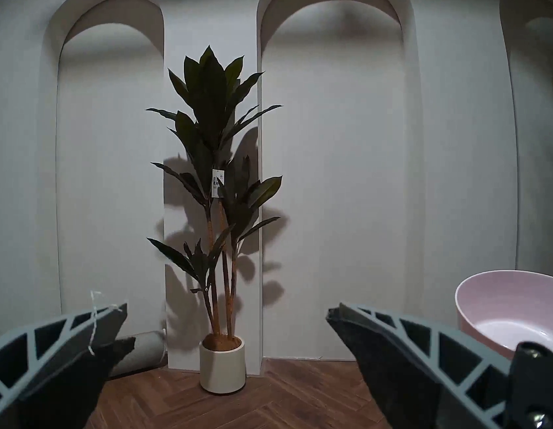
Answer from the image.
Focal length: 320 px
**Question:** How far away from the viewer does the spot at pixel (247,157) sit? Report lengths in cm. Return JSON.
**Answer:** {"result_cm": 152.8}

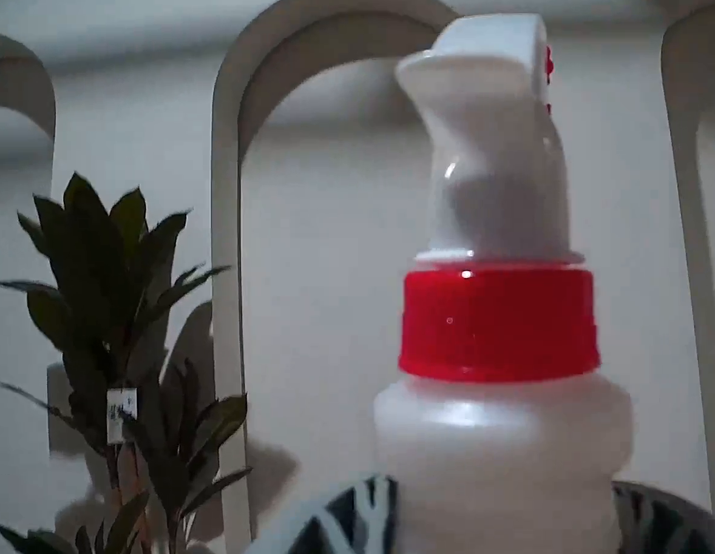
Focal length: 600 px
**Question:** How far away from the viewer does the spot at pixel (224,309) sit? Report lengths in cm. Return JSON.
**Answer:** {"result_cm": 174.6}

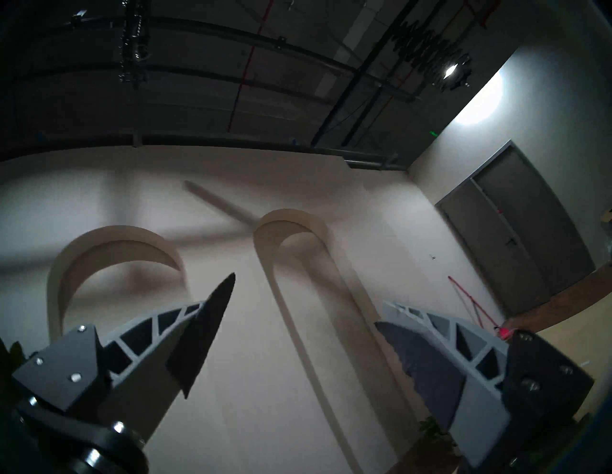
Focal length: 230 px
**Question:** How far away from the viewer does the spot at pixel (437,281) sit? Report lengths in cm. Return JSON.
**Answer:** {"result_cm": 274.7}

